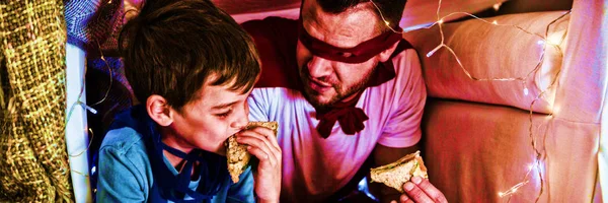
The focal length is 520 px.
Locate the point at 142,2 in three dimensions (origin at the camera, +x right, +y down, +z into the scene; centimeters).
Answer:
(-34, -21, 109)

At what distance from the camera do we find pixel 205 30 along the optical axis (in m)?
1.01

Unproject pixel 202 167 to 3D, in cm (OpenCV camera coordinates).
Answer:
(-23, 15, 115)

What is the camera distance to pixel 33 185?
1119 mm

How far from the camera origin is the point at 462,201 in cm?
121

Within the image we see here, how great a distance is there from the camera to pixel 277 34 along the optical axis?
112 cm

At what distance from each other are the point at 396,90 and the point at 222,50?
404 millimetres

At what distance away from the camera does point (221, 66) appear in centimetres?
100

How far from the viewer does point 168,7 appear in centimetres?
102

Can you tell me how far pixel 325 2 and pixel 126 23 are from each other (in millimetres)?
412

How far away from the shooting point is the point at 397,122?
1182 mm

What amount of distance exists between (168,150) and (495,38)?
74 cm

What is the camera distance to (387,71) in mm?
1135

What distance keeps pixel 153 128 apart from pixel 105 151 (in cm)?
11

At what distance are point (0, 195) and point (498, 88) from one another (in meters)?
1.13

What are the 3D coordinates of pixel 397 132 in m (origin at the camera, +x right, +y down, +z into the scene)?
(0.21, 0.07, 1.18)

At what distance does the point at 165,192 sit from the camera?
113 cm

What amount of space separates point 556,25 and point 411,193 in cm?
45
